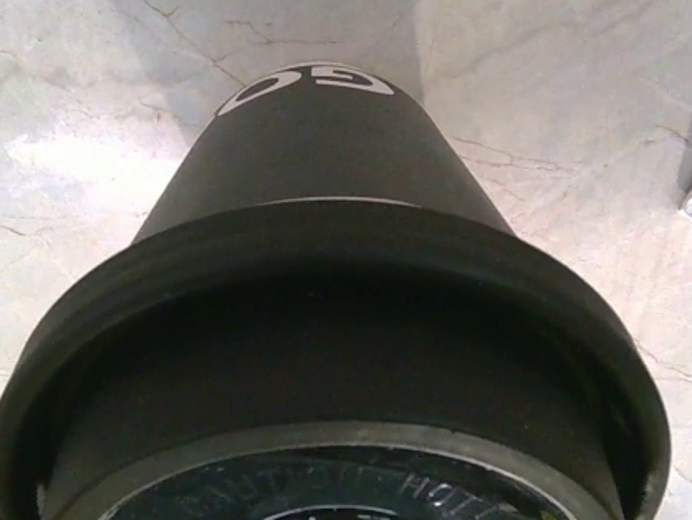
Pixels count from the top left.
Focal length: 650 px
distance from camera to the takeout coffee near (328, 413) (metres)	0.058
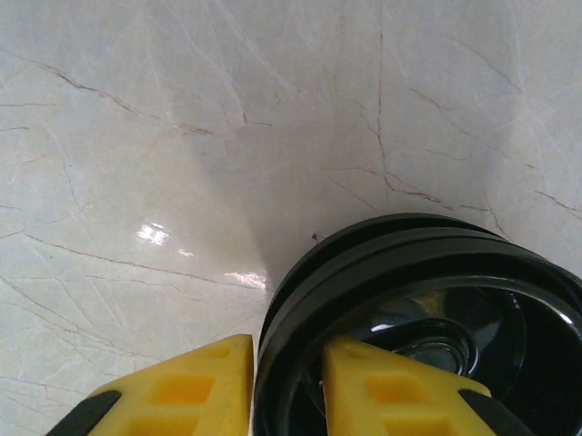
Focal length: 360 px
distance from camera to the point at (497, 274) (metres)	0.070
